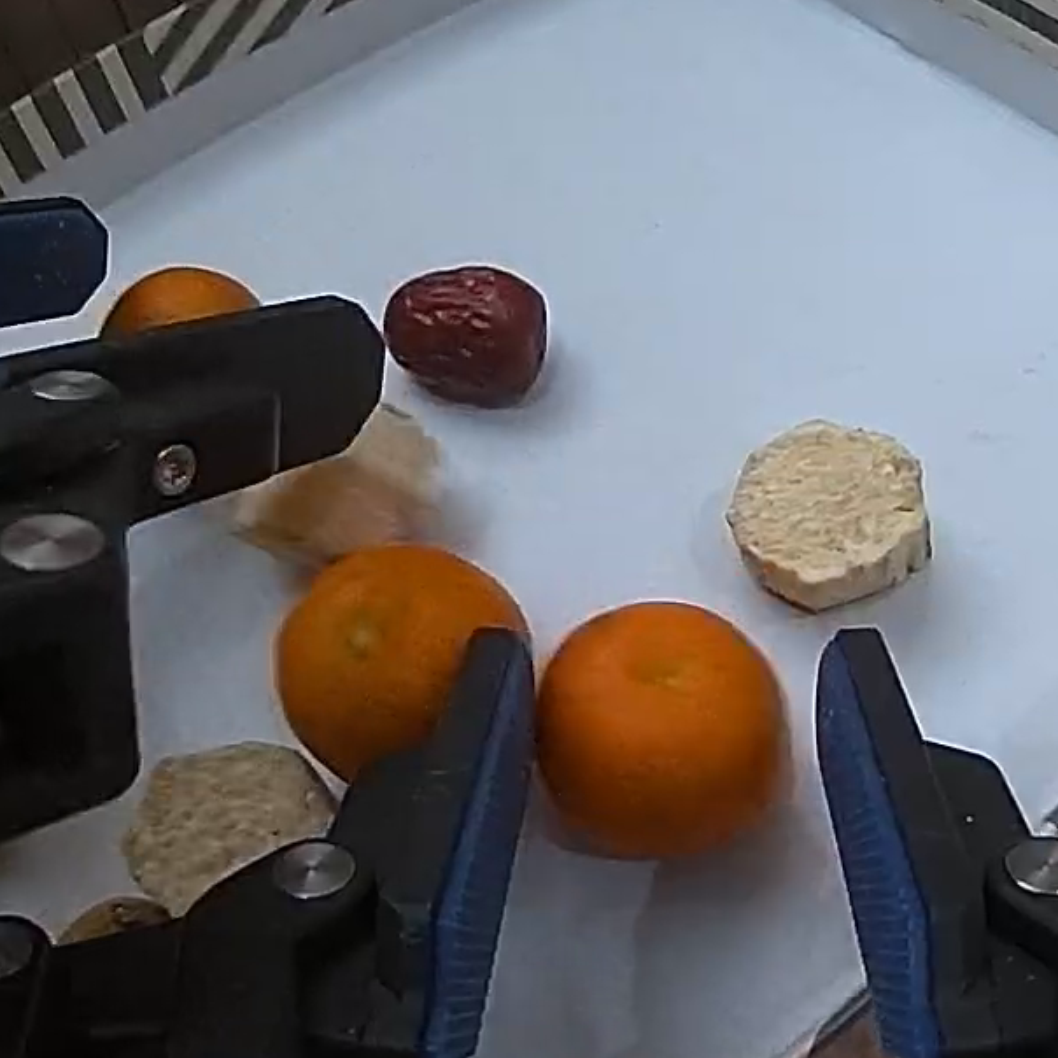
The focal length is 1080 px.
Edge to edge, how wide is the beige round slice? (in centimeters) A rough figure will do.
3
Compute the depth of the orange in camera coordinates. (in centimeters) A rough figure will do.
11
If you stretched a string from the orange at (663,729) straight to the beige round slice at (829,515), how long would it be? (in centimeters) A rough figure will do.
4
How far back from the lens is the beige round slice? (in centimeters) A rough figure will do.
14
